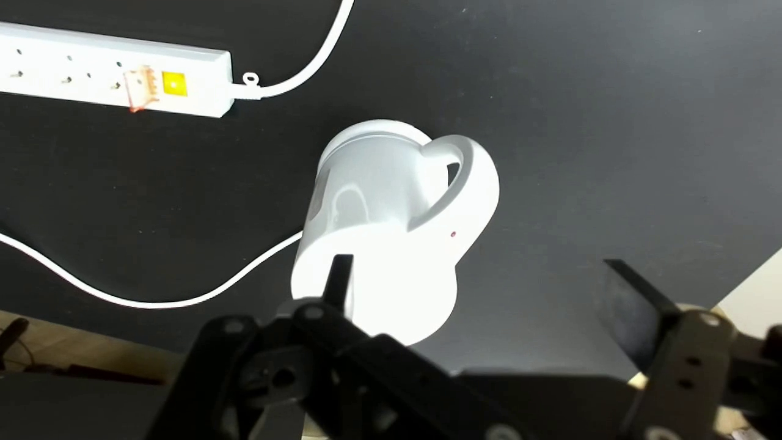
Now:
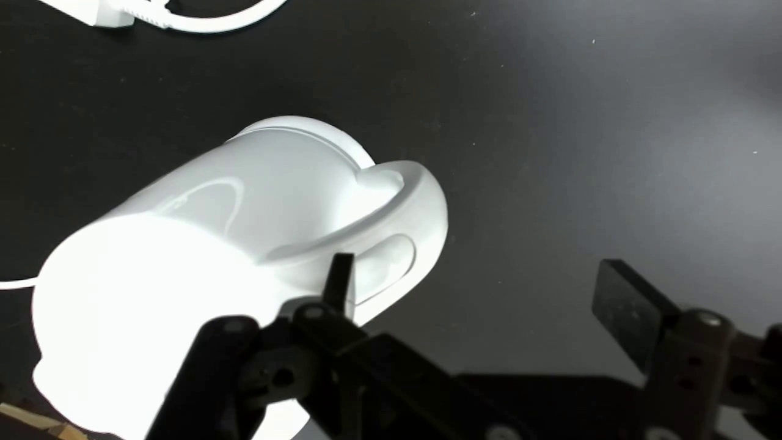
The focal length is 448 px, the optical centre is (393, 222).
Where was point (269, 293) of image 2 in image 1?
[416, 244]
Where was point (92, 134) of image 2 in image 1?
[228, 182]
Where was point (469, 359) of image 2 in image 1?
[533, 243]
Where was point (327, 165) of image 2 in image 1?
[399, 152]
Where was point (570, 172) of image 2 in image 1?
[566, 92]
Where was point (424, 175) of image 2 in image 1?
[472, 146]
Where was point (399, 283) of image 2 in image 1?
[481, 216]
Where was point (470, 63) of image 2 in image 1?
[471, 44]
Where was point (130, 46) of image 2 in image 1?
[236, 115]
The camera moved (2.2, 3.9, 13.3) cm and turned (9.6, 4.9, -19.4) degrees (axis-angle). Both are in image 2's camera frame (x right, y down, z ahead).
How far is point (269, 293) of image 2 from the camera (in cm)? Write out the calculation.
Same point in image 1: (416, 244)
Lens distortion: small
With the camera's turn undone = (416, 244) rotated by (-9.6, -4.9, 19.4) degrees = (357, 319)
Disparity in x = 357 - 269 = 88 px
Pixels from centre = 357 - 393 = -36 px
Depth = (focal length × move right - pixels from centre × move ahead) / disparity = (448 × 2.2 - (-36) × 13.3) / 88 = (985.6 - (-478.8)) / 88 = 1464.4 / 88 = 16.6 cm
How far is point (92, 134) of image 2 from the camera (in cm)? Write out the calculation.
Same point in image 1: (228, 182)
Lens distortion: small
With the camera's turn undone = (228, 182) rotated by (-9.6, -4.9, 19.4) degrees = (197, 195)
Disparity in x = 197 - 92 = 105 px
Pixels from centre = 197 - 393 = -196 px
Depth = (focal length × move right - pixels from centre × move ahead) / disparity = (448 × 2.2 - (-196) × 13.3) / 105 = (985.6 - (-2606.8)) / 105 = 3592.4 / 105 = 34.2 cm
